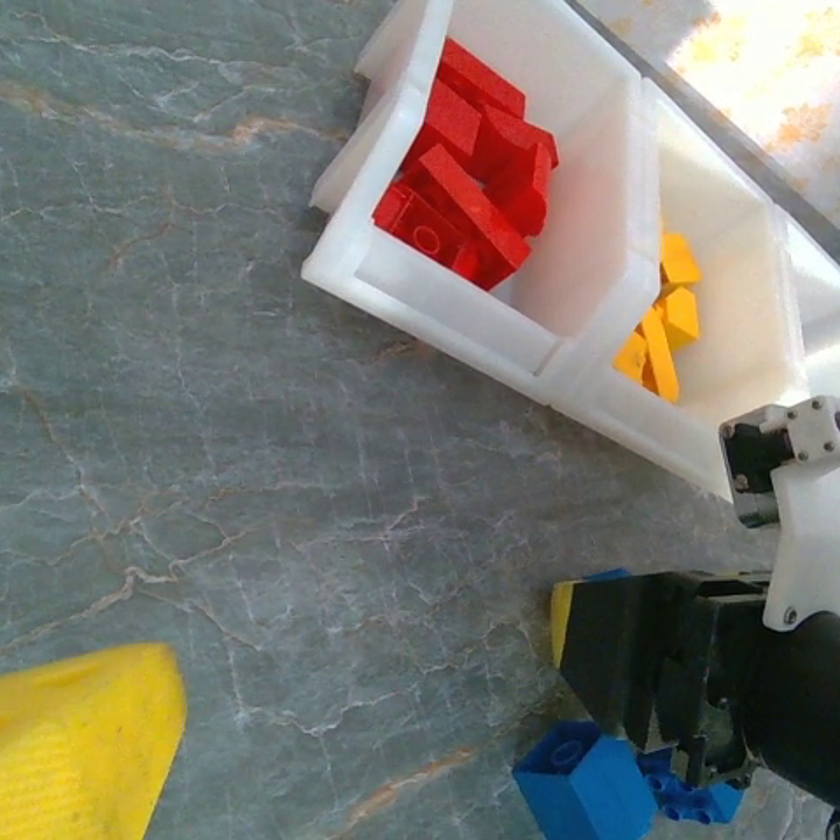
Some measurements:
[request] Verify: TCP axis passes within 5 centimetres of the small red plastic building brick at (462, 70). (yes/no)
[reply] no
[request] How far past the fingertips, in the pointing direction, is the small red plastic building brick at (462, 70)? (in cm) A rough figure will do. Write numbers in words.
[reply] thirty centimetres
